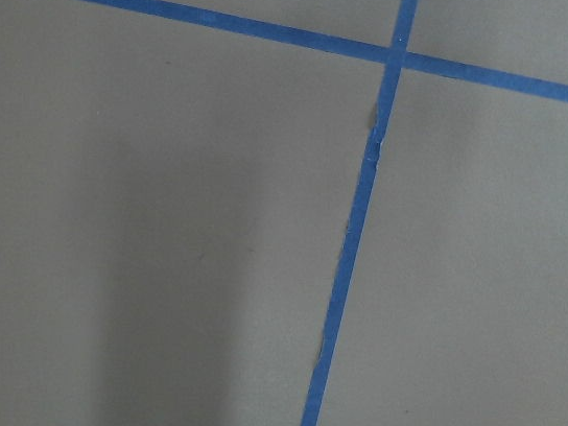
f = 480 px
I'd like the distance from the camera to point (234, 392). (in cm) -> 32.5 centimeters
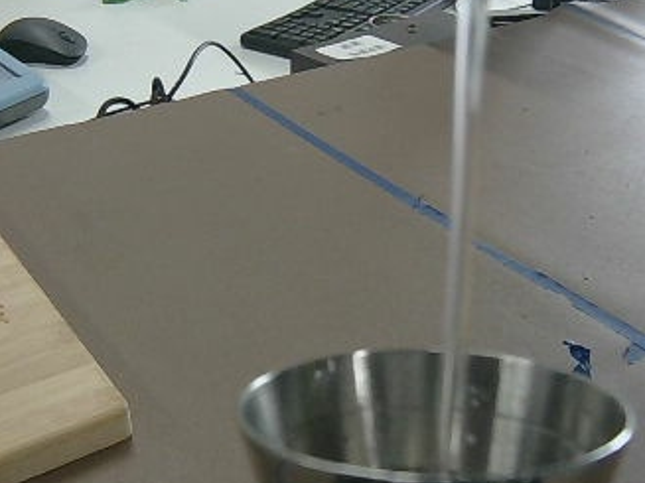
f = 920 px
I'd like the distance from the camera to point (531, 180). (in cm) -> 60.7 centimeters
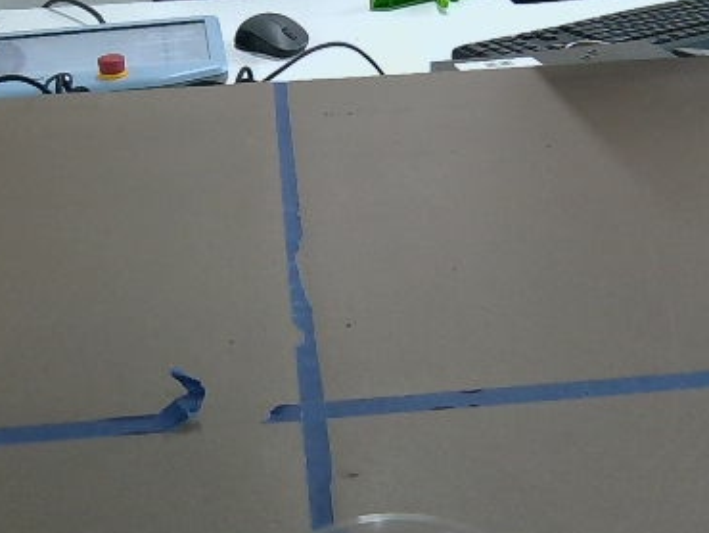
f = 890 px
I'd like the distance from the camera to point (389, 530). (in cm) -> 31.5 centimeters
